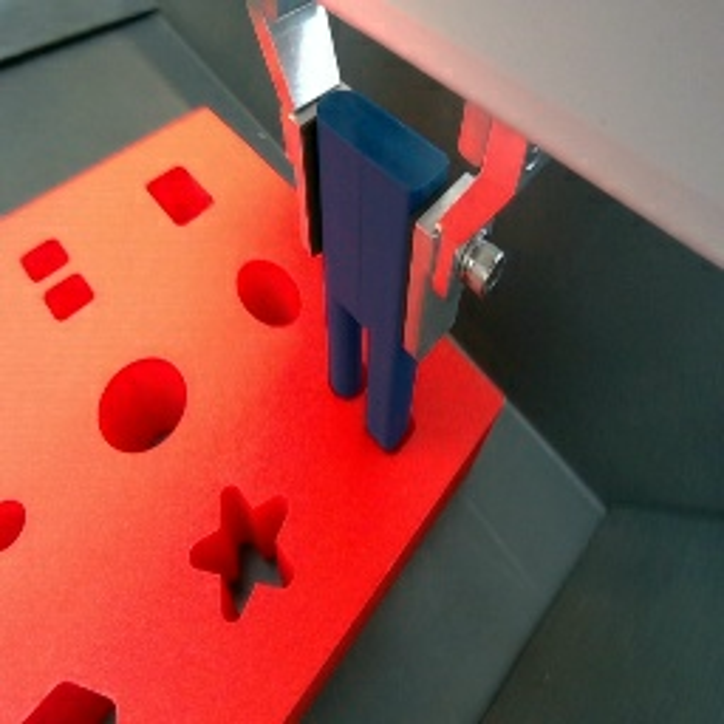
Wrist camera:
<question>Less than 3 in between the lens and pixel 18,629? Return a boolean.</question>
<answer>False</answer>
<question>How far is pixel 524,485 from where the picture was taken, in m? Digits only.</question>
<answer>0.236</answer>
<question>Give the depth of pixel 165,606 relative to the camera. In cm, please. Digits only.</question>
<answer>15.1</answer>
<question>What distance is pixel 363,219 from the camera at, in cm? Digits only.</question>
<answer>12.8</answer>
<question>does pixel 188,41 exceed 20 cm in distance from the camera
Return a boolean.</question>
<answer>True</answer>
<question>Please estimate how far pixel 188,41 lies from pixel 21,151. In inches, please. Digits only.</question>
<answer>6.3</answer>
